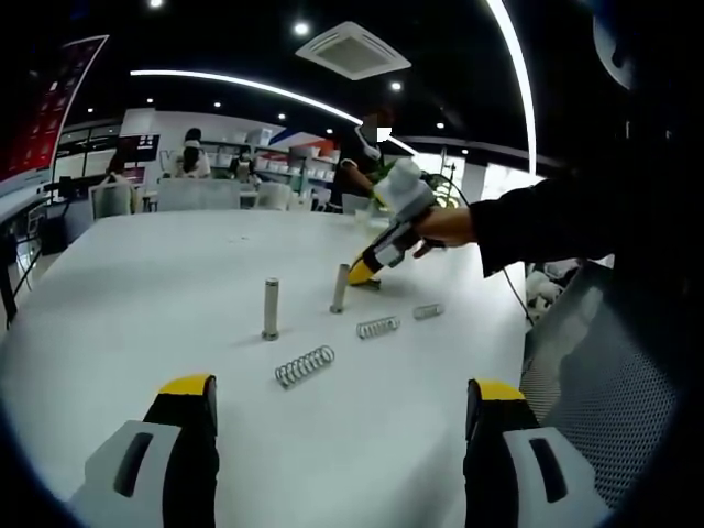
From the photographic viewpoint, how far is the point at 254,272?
34.6 cm

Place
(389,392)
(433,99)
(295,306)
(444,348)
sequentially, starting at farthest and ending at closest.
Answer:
(433,99) → (295,306) → (444,348) → (389,392)

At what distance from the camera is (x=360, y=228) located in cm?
99.9

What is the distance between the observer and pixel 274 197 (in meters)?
2.89

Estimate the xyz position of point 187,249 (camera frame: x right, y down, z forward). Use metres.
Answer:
(-0.322, -0.048, 0.384)

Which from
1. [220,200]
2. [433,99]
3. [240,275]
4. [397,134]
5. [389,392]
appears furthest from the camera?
[397,134]

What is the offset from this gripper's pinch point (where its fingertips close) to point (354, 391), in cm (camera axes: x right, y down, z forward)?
(0.1, 3.1, 4.7)

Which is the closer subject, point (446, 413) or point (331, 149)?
point (446, 413)

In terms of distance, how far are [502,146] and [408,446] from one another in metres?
5.15

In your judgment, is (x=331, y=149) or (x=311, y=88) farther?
(x=331, y=149)

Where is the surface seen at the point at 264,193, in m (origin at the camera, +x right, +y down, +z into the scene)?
(-1.140, -1.082, 2.876)

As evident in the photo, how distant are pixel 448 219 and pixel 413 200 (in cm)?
5.5

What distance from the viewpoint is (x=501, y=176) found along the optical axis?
3.70 m

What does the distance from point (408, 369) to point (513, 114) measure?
4120 mm

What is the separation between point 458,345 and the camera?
0.796ft

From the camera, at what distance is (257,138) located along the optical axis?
12.362 feet

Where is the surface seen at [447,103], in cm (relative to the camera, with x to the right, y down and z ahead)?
(159.6, -275.9, 281.4)

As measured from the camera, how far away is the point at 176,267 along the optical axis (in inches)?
11.62

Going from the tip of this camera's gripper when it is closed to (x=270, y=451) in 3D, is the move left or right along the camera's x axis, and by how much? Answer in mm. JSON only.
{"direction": "left", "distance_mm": 49}

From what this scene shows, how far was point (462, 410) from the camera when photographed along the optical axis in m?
0.15

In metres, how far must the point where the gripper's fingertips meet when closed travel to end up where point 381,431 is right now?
0.05

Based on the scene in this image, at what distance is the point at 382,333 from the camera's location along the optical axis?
0.816ft

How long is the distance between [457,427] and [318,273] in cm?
31.0

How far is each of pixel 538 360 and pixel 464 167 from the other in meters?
5.18

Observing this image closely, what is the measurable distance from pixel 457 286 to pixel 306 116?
16.252 ft

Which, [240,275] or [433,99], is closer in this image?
[240,275]

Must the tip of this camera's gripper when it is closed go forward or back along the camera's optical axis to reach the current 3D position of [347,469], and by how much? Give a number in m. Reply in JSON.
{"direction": "back", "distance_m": 0.018}
